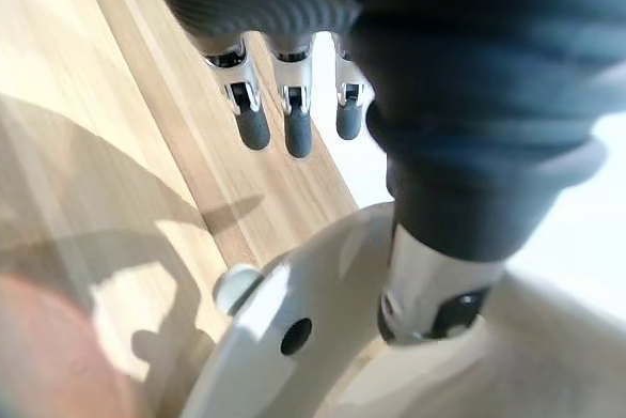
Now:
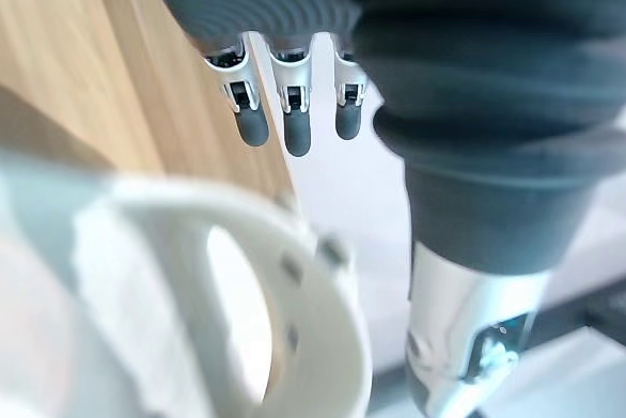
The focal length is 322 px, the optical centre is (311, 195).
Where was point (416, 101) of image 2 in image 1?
on the gripper
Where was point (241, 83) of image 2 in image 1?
on the gripper
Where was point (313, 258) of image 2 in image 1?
moved
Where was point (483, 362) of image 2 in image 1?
on the gripper
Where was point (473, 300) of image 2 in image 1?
on the gripper
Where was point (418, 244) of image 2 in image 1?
on the gripper
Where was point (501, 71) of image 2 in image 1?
on the gripper
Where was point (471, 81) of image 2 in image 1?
on the gripper
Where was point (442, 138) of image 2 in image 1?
on the gripper
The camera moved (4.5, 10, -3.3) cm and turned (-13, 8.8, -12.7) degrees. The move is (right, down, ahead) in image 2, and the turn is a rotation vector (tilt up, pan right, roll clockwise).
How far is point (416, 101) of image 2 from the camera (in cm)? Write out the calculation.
Same point in image 1: it moves with the camera, so can't triangulate
Depth ~ 5.5 cm
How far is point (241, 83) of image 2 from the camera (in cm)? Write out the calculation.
Same point in image 1: it moves with the camera, so can't triangulate
Depth ~ 12.9 cm
